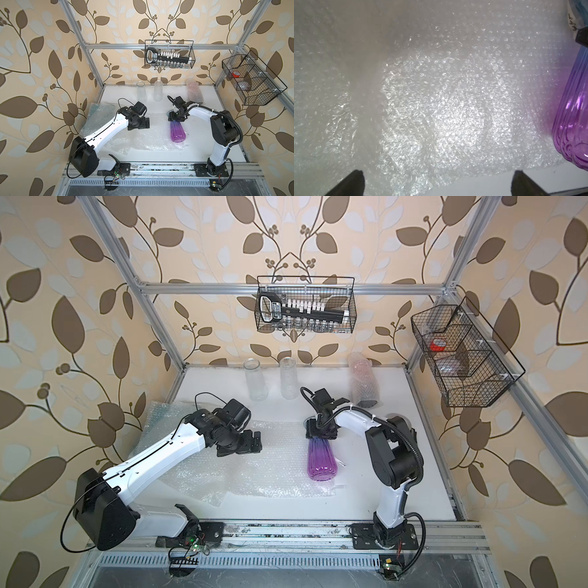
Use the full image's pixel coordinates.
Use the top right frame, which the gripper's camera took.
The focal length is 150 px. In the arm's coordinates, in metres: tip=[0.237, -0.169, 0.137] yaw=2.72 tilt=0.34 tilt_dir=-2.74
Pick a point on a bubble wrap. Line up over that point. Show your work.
Bubble wrap: at (432, 99)
Where the gripper would land: (417, 112)
Gap right in the picture ≈ 0.021 m
Gap up in the picture ≈ 0.016 m
Picture right, in the arm's axes = (cos(yaw), sin(yaw)) = (cos(2.72), sin(2.72)) = (-0.912, 0.409)
Picture up, in the arm's axes = (-sin(yaw), cos(yaw)) = (-0.409, -0.912)
Move = gap right × picture right + gap up × picture up = 0.021 × (-0.912, 0.409) + 0.016 × (-0.409, -0.912) = (-0.026, -0.006) m
Goal = tip + move = (0.237, -0.169) + (-0.026, -0.006) = (0.211, -0.175) m
Length of the move = √((-0.026)² + (-0.006)²) = 0.027 m
Lined up already (within 0.02 m)? 0.027 ≥ 0.02, so no
